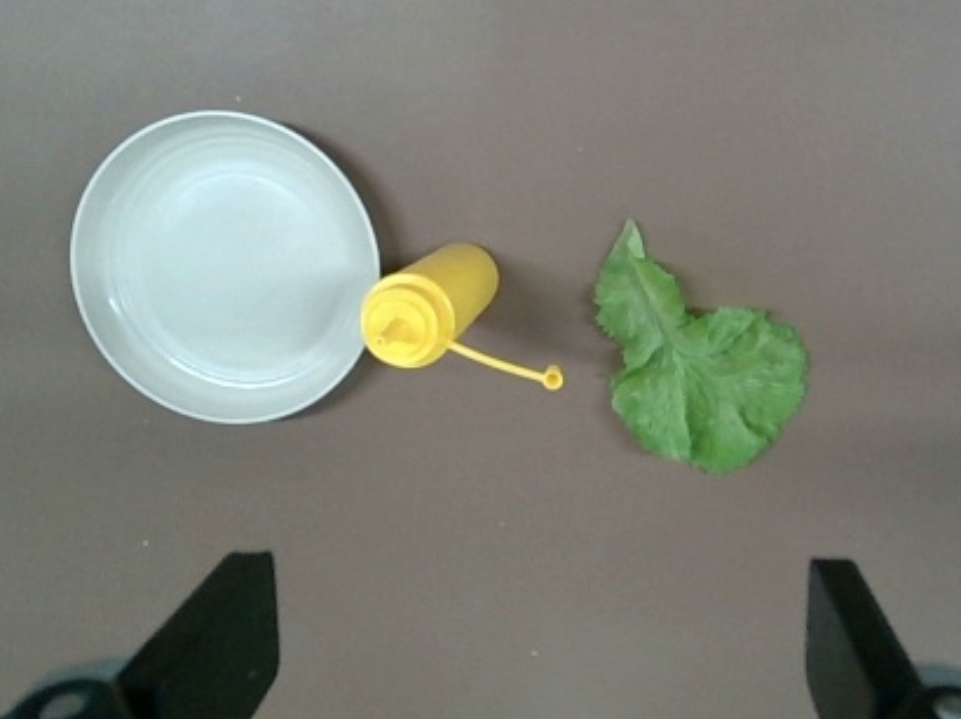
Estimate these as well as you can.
- Which side of the gripper, left or right, faces away from the lettuce leaf in the camera image?
- left
- Which way should the camera pan to push the lettuce leaf further from the centre of the view, left or right?
- left
